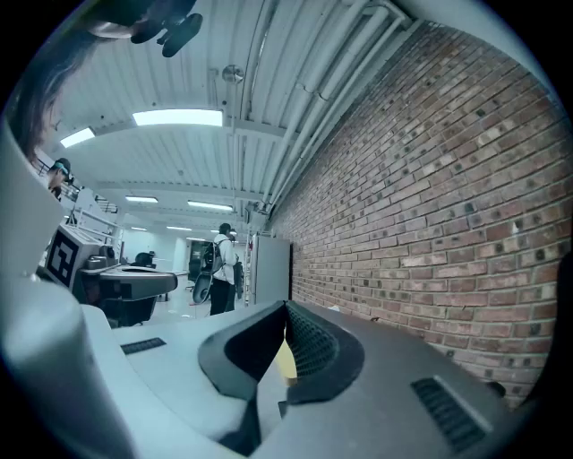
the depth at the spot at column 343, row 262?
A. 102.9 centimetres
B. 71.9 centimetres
A

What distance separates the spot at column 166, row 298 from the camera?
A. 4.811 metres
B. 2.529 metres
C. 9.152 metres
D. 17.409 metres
B

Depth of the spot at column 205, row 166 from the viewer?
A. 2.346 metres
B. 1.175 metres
A

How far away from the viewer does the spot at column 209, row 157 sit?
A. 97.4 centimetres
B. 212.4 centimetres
B

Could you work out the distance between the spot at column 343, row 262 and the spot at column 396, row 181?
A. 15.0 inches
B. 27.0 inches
B

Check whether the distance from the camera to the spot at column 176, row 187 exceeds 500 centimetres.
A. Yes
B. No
B

